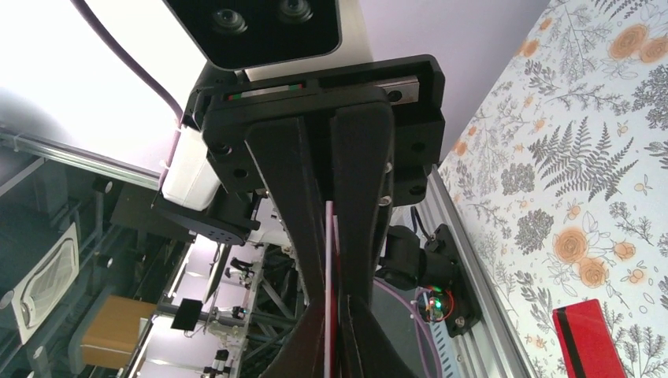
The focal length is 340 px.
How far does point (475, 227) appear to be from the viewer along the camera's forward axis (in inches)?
21.99

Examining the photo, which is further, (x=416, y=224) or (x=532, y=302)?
(x=416, y=224)

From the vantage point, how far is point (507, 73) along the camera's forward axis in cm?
60.1

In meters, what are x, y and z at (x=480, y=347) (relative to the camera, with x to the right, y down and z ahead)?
(0.201, 0.216, 0.465)

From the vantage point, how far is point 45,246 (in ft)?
11.614

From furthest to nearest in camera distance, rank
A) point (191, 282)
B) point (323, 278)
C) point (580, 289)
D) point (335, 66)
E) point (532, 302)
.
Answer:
point (191, 282)
point (532, 302)
point (580, 289)
point (335, 66)
point (323, 278)

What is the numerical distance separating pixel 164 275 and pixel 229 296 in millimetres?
1054

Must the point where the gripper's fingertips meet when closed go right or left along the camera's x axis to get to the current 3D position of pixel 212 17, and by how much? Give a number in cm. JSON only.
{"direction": "left", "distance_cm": 3.5}

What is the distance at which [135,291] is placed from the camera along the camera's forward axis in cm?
439.9

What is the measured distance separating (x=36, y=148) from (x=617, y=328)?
106.8 centimetres

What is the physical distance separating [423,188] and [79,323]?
204.77 inches

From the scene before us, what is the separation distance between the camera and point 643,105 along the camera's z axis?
358 millimetres

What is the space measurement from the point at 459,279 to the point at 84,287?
5005 millimetres

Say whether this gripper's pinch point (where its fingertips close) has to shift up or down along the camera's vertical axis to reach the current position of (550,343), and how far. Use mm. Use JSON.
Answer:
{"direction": "down", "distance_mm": 137}

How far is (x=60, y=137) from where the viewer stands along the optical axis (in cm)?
76.3

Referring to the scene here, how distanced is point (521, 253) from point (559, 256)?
0.187 feet

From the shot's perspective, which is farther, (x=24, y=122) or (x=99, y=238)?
(x=99, y=238)

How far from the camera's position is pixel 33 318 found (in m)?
3.275

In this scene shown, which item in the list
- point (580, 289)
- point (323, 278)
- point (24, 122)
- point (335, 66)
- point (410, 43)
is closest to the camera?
point (323, 278)

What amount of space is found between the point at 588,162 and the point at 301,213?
16.89 inches

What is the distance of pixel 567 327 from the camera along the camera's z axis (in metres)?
0.362

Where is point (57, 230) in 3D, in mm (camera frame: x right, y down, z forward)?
(-3057, 421, 3672)

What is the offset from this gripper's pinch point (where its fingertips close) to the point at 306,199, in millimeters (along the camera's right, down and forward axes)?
(-11, -31, 13)

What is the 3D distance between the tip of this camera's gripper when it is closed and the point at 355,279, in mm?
11

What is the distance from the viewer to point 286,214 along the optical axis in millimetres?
108

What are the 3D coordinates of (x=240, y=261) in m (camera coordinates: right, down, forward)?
(-1.101, 0.801, 3.919)

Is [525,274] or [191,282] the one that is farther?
[191,282]
